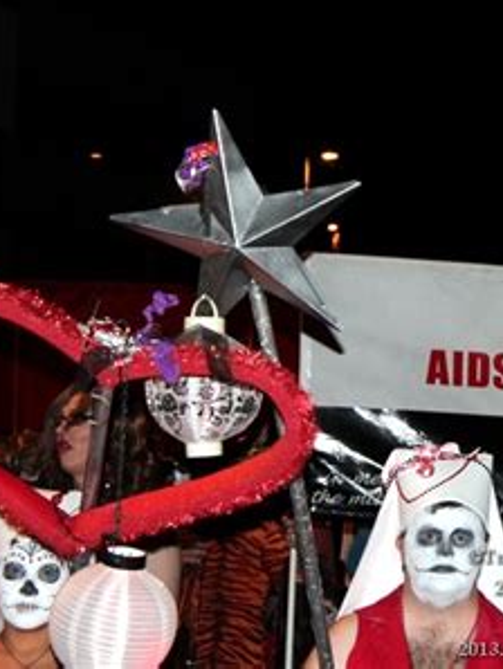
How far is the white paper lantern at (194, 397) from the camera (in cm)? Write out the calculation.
Edge pixels: (191, 304), (251, 424)
Actual size ≈ 31.4 cm
Size in the image = sqrt((251 - 191)^2 + (424 - 304)^2) = 134 px
Focal length ≈ 1680 px
Distance from the camera = focal length * actual size / size in the image = 1680 * 31.4 / 134 = 393.7 cm
